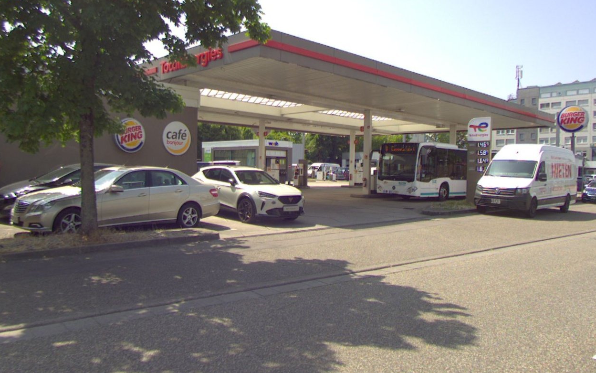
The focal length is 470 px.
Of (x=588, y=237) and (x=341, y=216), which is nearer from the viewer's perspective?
(x=588, y=237)

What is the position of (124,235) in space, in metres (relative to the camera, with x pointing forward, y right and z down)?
(8.77, -3.30, 0.90)

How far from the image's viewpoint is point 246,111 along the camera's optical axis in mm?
30399

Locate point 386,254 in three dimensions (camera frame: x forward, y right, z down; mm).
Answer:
(9122, 1650, 1240)

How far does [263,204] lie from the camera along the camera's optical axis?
41.7ft

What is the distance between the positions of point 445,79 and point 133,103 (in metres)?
18.5

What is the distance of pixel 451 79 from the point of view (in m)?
23.8

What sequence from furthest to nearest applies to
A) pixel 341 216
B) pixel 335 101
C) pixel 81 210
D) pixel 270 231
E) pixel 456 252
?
pixel 335 101 → pixel 341 216 → pixel 270 231 → pixel 456 252 → pixel 81 210

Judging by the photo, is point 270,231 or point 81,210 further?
point 270,231

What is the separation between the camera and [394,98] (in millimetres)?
24761

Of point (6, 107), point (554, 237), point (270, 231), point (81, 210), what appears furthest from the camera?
point (554, 237)

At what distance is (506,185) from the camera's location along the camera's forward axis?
713 inches

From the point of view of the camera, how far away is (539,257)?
380 inches

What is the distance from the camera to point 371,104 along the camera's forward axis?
27.1m

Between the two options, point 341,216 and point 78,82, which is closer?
point 78,82

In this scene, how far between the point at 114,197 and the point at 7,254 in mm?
2987

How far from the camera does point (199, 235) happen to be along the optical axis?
9657mm

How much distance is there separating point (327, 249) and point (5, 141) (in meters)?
6.19

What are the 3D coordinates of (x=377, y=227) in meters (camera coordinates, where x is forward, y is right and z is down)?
(12.98, 2.11, 1.06)

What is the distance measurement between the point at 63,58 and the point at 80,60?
56 cm

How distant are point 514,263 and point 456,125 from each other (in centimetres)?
2799

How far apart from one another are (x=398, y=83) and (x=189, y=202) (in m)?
12.1

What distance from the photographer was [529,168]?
1871 cm
